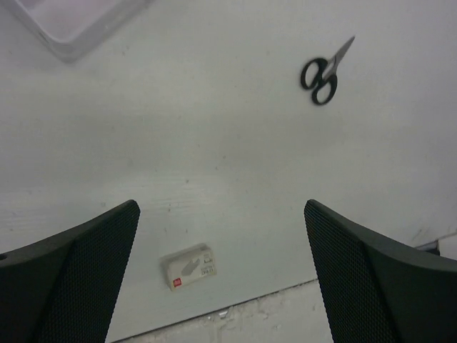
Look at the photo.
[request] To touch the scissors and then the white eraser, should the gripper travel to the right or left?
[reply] Left
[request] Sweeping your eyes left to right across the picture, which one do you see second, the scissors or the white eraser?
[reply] The scissors
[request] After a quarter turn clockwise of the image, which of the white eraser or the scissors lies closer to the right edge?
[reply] The scissors
